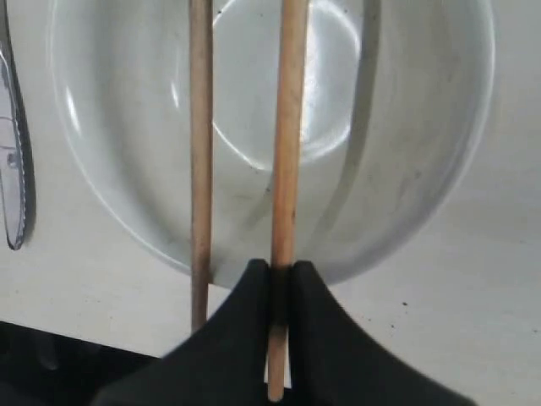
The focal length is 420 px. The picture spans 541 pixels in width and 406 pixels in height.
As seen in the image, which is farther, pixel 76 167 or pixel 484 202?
pixel 76 167

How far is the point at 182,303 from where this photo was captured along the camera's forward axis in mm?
213

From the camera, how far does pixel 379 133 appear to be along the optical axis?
0.156 meters

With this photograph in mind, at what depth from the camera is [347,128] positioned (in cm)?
16.0

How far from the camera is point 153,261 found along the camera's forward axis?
0.694 feet

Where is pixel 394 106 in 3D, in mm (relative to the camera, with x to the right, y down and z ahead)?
(45, -29, 153)

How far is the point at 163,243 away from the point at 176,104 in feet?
0.194

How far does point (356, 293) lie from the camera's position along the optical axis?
18.4 centimetres

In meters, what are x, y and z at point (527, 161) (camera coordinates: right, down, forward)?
(0.092, -0.009, 0.151)

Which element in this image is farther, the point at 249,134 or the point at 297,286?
the point at 249,134

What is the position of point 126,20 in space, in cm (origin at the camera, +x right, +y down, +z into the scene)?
(-5.0, -5.8, 14.7)

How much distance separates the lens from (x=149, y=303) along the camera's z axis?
21.9 cm

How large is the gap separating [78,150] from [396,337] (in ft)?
0.491

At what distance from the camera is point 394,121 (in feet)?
0.503

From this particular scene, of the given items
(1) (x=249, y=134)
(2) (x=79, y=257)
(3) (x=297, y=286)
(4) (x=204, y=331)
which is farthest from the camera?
(2) (x=79, y=257)

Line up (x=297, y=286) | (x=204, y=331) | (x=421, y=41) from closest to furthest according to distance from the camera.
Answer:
(x=204, y=331) → (x=297, y=286) → (x=421, y=41)

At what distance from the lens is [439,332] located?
177 mm

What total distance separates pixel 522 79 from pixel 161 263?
173 millimetres

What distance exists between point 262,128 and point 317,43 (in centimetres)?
3.9

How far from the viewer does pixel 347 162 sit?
16.2 centimetres

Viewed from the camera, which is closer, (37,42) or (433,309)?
(433,309)

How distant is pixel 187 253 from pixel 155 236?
13 millimetres

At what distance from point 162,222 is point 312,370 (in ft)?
0.327
